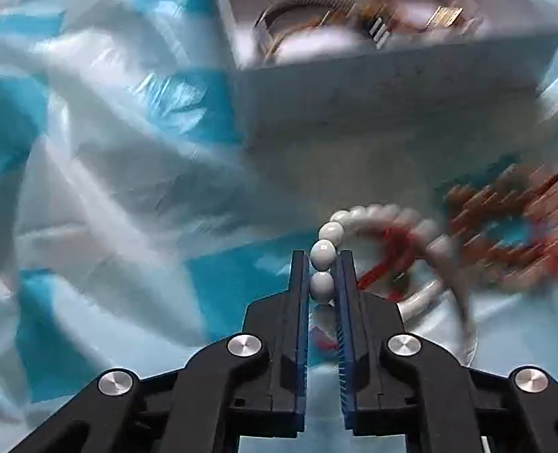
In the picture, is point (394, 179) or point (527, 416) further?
point (394, 179)

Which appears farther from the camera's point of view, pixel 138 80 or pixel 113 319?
pixel 138 80

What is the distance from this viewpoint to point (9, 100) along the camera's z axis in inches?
6.72

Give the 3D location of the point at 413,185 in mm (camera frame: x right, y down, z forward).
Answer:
(61, -18, 182)

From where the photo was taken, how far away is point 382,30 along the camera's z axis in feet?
0.693

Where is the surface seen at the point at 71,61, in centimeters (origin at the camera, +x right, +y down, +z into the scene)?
(-11.5, -8.4, 19.3)

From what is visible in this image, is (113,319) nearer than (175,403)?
No

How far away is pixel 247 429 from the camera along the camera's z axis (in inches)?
2.92

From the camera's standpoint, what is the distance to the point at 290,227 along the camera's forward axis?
17.2 centimetres

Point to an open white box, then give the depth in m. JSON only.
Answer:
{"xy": [386, 98], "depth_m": 0.183}

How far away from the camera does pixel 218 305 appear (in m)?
0.159

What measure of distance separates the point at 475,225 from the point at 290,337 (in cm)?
12.0

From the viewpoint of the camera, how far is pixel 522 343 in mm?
144

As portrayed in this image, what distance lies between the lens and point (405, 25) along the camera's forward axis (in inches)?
8.26

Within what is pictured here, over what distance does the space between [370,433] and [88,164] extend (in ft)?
0.501

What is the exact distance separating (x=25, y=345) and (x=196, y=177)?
11.1 centimetres

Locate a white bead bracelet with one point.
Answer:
[333, 235]

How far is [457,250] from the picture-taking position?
16.7 centimetres

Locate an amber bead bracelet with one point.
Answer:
(467, 203)

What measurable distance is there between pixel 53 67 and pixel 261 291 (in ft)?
0.506
